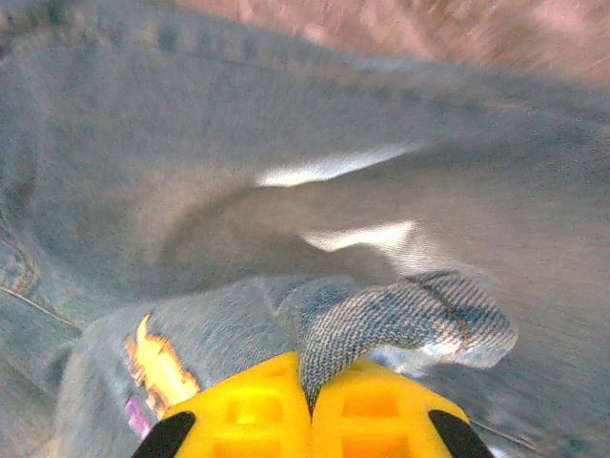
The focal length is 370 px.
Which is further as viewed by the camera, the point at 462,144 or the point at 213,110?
the point at 213,110

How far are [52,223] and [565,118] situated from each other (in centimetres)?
39.6

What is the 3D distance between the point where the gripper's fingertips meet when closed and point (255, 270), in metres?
0.18

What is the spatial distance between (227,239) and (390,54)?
0.17 meters

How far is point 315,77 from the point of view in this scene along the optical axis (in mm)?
270

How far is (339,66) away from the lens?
0.874 ft

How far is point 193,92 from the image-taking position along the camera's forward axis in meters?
0.30

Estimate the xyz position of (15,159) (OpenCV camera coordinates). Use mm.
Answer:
(-268, -64, 340)

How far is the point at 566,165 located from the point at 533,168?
0.02 meters

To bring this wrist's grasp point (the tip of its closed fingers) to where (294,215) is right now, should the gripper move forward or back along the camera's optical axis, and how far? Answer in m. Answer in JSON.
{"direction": "forward", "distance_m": 0.171}

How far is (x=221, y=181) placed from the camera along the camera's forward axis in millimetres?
282

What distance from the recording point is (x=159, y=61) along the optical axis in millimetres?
308

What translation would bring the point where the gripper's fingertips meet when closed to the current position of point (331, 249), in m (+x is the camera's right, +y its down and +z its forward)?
(0.016, -0.022, 0.162)

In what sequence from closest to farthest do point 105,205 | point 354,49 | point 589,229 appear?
point 589,229
point 354,49
point 105,205

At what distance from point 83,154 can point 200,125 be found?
115 mm

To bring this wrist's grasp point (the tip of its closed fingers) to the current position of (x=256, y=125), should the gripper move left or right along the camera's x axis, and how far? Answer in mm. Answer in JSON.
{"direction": "left", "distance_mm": 38}

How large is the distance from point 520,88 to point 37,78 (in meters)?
0.40

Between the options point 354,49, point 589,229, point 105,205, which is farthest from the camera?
point 105,205

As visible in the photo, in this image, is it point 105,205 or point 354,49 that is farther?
point 105,205

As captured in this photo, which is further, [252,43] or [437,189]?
[252,43]

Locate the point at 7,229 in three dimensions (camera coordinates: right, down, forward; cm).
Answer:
(-27.0, 0.0, 33.2)

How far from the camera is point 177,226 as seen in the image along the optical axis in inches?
11.35

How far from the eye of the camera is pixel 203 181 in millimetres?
286

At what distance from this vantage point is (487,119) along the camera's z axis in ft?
0.78

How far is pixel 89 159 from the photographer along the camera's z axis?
31.7cm

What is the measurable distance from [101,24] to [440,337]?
0.39 metres

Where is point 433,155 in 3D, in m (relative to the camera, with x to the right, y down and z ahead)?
(0.083, -0.049, 0.244)
